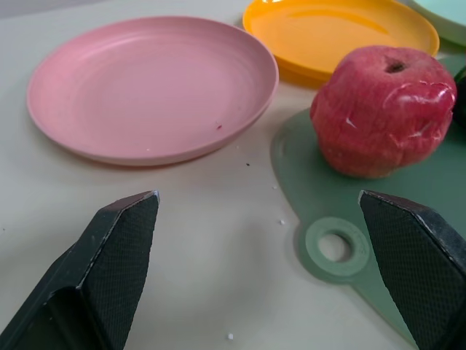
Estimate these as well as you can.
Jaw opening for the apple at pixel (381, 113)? 6.7 cm
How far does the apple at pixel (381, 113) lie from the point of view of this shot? 14.4 cm
